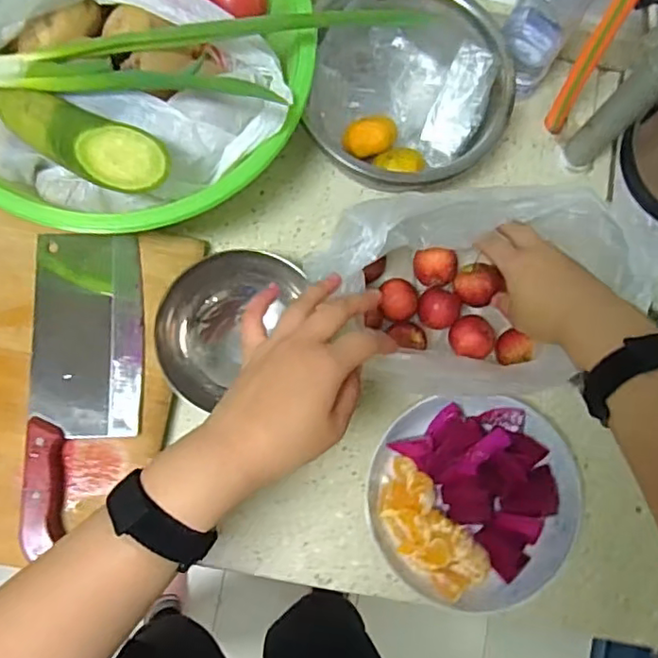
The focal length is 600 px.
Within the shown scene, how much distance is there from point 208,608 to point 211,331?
0.991 meters

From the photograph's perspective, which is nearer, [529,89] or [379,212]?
[379,212]

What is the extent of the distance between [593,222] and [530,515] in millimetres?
272

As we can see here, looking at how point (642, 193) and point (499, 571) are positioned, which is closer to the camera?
point (499, 571)

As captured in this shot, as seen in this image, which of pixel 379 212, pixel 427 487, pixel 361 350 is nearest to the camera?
pixel 361 350

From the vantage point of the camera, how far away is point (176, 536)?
12.67 inches

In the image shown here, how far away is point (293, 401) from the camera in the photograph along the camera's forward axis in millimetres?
344

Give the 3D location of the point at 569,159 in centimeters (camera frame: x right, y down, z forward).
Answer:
(25.0, -17.6, 63.7)

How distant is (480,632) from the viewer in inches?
51.80

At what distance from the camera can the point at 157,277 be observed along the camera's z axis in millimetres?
550

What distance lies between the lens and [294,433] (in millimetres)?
341

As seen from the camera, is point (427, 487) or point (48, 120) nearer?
point (48, 120)

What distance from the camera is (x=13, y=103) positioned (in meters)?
0.473

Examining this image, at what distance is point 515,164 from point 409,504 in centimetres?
37.2

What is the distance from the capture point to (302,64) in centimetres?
53.0

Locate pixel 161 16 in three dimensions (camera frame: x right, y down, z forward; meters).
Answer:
(-0.133, -0.247, 0.488)

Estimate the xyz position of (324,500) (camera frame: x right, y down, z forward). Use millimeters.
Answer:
(-5, 162, 553)

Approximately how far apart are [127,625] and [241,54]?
1.448ft

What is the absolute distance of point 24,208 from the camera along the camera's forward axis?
0.487 metres

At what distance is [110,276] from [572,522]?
483mm

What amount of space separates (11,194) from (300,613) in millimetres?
680

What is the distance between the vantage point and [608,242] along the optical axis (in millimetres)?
533

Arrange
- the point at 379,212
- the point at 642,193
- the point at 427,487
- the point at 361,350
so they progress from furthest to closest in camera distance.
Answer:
the point at 642,193, the point at 427,487, the point at 379,212, the point at 361,350
